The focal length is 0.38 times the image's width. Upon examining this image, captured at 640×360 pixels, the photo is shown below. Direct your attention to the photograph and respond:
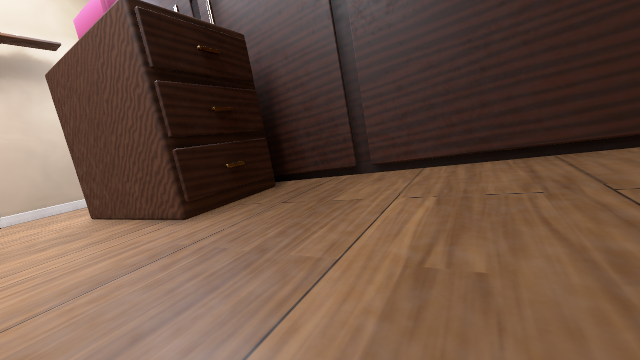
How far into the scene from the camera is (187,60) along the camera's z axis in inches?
47.57

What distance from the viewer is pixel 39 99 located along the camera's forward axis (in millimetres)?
2534

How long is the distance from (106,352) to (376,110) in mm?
1361

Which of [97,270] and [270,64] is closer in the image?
[97,270]

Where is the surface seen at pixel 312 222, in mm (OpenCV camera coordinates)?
(-23, 131, 800)

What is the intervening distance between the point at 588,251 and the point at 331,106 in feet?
4.310

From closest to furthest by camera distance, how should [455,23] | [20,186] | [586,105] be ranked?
1. [586,105]
2. [455,23]
3. [20,186]

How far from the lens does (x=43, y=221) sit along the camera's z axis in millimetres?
2197

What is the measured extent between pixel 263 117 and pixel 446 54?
1.170 m

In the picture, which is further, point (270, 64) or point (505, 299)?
point (270, 64)

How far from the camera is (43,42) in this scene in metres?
2.397

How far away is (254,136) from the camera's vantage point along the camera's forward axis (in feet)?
5.120

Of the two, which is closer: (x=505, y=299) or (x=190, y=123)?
(x=505, y=299)

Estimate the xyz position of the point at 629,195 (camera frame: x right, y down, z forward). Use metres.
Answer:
(0.681, 0.034, 0.573)

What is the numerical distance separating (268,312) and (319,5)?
1576mm

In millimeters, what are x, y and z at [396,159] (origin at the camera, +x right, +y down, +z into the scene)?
(417, -112, 1418)

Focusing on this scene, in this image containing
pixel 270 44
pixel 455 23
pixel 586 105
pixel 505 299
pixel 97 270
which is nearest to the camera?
pixel 505 299

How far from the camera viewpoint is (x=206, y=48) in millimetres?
1273

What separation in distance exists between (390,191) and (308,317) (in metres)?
0.719

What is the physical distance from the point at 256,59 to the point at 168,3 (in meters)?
1.021

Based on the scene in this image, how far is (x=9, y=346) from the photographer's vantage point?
433mm

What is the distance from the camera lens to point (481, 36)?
3.669 ft

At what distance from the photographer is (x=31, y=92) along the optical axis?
8.176 ft
